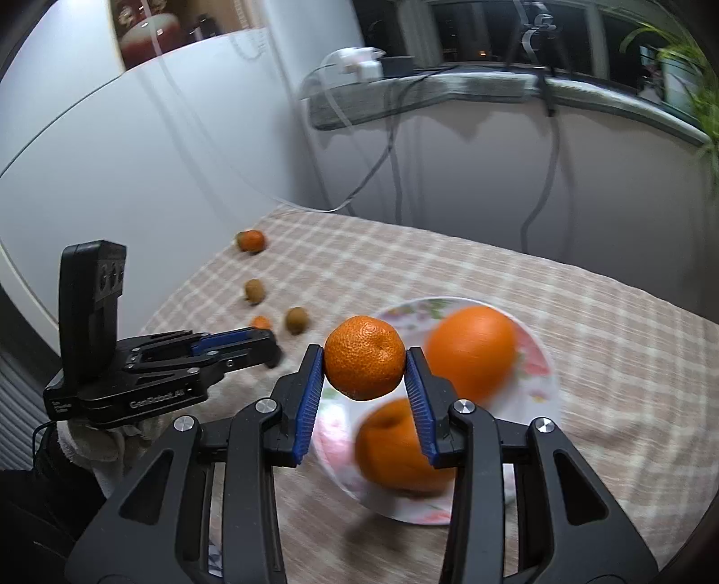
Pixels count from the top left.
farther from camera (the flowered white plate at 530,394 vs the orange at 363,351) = the flowered white plate
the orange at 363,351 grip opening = 0.035 m
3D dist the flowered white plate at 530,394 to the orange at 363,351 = 0.137 m
